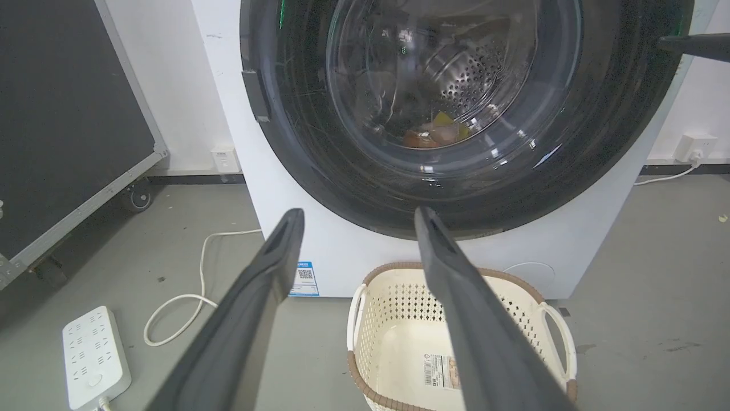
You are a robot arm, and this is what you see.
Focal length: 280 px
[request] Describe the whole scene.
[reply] A white front-loading washing machine with a large dark round door stands on a grey floor, with a few coloured items visible in its drum. A cream laundry basket with a brown rim sits in front of it, and a white power strip with a cable lies on the floor to the left. Two dark gripper fingers reach in from the bottom of the view.
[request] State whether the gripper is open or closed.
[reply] It is open.
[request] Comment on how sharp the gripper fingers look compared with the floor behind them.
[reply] The gripper fingers in the foreground look blurry, while the floor behind them is sharper.
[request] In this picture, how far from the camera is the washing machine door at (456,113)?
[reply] About 40.7cm.
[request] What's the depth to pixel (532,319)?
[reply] The camera is 44.7cm from pixel (532,319).
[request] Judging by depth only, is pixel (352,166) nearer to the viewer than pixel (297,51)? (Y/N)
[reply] N
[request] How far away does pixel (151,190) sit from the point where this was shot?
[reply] The camera is 110.9cm from pixel (151,190).
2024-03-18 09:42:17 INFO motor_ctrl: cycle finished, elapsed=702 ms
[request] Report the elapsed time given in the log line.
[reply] The elapsed time in the log line is 702 ms.
